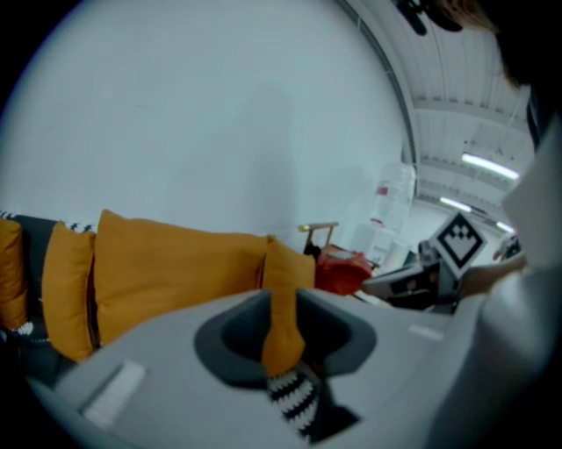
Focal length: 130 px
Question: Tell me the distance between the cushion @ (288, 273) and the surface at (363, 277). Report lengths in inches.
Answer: 9.5 in

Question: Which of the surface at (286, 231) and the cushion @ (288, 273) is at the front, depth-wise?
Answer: The cushion @ (288, 273)

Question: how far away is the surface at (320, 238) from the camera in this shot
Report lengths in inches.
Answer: 28.3 in

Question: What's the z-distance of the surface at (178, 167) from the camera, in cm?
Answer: 29.0 cm

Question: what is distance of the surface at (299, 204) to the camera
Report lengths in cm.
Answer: 58.0 cm

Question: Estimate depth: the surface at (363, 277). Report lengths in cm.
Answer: 34.4 cm

